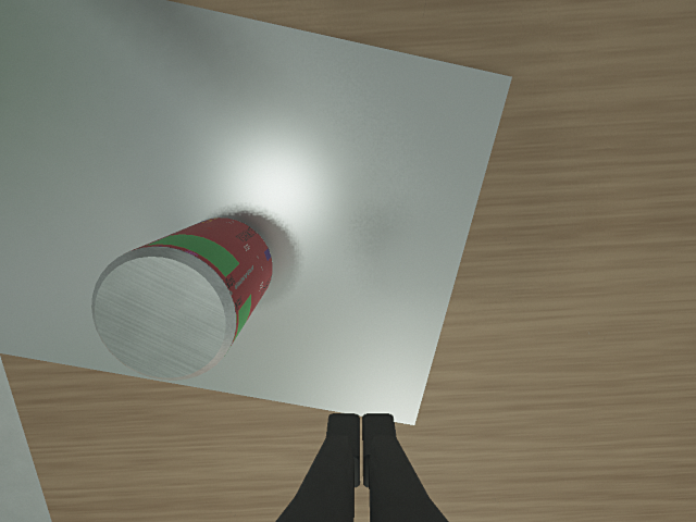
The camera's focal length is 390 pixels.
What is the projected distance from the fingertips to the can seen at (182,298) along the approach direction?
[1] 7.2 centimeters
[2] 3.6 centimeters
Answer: 1
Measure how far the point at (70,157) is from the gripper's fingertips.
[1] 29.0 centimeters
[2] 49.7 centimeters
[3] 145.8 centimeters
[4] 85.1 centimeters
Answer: 1
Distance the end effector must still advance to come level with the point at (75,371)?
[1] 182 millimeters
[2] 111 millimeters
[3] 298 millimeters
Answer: 1
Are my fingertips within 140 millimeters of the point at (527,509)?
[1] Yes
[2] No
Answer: 2
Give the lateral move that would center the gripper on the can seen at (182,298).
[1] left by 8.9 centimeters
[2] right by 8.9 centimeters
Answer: 1
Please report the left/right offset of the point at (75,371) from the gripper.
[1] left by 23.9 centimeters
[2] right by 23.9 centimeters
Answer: 1
